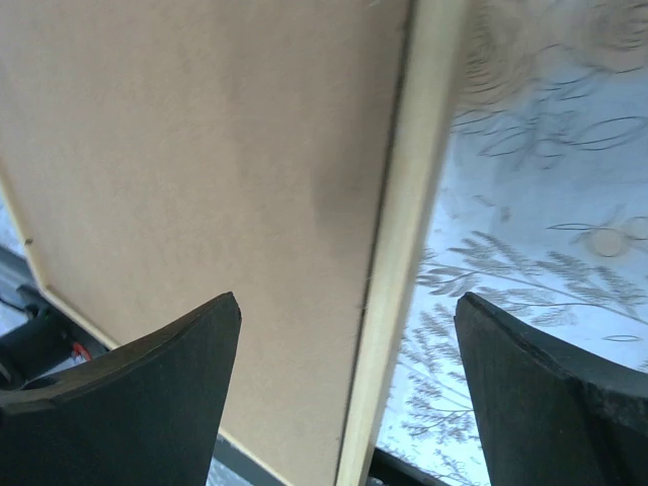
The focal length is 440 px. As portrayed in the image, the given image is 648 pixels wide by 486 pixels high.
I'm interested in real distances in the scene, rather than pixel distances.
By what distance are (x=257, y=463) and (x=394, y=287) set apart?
27.5 centimetres

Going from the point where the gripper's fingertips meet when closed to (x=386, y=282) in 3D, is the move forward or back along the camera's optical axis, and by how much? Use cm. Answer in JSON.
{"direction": "forward", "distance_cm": 3.9}

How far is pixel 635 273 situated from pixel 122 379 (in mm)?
152

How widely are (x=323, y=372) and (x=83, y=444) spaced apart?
0.188m

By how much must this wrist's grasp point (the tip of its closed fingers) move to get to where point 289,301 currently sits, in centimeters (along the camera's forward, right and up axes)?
(8.4, -2.6, -1.1)

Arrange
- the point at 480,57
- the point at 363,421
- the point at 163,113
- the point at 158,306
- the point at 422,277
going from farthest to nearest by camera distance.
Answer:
the point at 158,306
the point at 363,421
the point at 163,113
the point at 422,277
the point at 480,57

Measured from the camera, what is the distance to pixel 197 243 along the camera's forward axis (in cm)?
26.1

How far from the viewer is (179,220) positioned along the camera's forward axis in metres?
0.261

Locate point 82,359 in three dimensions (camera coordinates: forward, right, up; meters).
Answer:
(0.526, -0.284, -0.138)

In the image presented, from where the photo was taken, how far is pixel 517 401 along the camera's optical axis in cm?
9.1

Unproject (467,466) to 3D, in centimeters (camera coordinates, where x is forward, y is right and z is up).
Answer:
(23.2, 7.8, -12.2)

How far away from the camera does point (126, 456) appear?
3.00 inches

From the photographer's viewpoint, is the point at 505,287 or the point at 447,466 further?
the point at 447,466

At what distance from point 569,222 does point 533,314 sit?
43mm

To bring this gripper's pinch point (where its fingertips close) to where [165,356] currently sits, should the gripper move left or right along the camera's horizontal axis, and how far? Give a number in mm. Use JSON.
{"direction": "left", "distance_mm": 41}

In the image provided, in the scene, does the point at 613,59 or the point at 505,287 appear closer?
the point at 613,59

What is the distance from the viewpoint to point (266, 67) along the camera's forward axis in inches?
6.81

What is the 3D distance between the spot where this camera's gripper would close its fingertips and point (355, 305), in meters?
0.057

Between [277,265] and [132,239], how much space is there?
0.458ft

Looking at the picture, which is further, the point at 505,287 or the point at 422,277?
the point at 422,277

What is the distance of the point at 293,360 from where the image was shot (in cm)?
25.8

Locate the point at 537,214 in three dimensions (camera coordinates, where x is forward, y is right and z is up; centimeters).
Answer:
(15.0, 7.5, 1.0)

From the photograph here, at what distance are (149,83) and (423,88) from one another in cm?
14.4

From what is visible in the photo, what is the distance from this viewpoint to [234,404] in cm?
33.7

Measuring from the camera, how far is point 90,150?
0.287 m

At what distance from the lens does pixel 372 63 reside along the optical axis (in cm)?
14.8

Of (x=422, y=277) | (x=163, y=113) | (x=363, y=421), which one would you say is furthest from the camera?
(x=363, y=421)
